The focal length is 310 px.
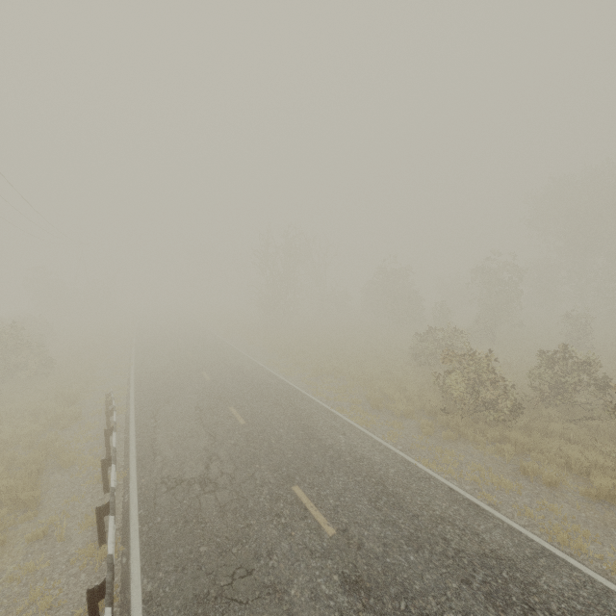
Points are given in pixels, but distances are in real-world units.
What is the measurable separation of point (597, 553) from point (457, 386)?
5438 millimetres

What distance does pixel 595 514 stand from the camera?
7.26 metres

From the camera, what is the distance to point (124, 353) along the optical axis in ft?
79.3

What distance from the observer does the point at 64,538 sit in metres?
6.92

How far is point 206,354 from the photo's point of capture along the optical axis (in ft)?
73.1

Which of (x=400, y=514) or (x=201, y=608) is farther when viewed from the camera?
(x=400, y=514)

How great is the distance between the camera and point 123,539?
676 cm

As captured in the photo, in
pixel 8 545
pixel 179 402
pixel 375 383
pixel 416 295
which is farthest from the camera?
pixel 416 295

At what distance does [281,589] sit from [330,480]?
3.04 m

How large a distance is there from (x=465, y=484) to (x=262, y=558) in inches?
224

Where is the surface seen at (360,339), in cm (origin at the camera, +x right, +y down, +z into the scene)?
(469, 280, 2755)

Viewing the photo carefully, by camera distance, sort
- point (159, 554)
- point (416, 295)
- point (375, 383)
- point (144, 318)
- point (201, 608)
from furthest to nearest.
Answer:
1. point (144, 318)
2. point (416, 295)
3. point (375, 383)
4. point (159, 554)
5. point (201, 608)

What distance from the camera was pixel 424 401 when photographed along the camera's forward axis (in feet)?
44.3

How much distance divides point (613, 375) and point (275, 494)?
710 inches

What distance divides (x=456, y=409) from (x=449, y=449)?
2644 mm

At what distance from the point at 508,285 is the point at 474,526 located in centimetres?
2504

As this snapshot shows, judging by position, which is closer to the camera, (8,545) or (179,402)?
(8,545)

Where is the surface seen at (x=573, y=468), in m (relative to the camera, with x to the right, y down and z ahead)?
(7.66, 4.63, 8.90)

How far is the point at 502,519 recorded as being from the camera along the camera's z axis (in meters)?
6.97

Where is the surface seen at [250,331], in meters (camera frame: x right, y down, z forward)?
(-6.01, 2.47, 32.31)

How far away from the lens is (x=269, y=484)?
8.13 metres

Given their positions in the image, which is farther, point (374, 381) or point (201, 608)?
point (374, 381)

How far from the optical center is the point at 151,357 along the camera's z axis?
22.0 meters
